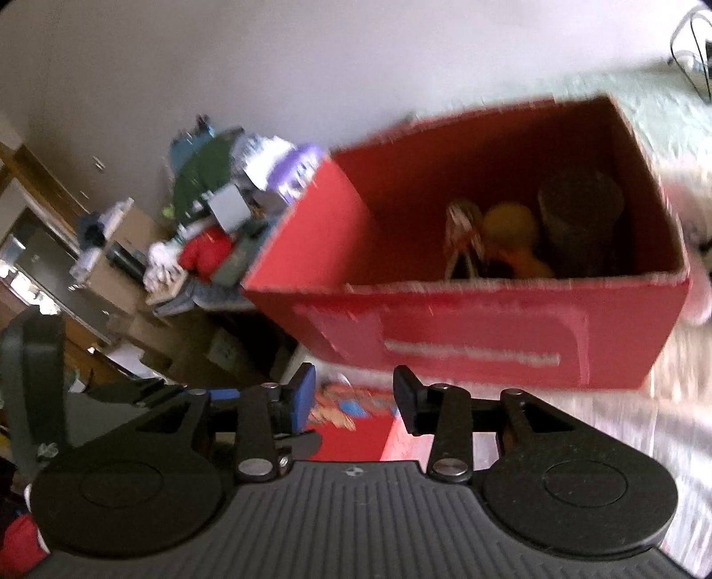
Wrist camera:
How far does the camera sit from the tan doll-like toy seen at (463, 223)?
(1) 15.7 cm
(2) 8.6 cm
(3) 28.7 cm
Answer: 3
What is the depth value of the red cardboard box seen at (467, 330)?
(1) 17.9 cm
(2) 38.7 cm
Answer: 1
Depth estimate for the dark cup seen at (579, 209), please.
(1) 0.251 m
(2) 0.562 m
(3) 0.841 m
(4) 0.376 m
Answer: 1
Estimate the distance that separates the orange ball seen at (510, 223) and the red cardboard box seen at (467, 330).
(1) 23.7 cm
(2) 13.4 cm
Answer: 2
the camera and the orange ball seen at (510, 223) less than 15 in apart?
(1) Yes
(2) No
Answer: 1
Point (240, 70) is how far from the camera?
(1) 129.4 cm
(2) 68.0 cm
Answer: 2
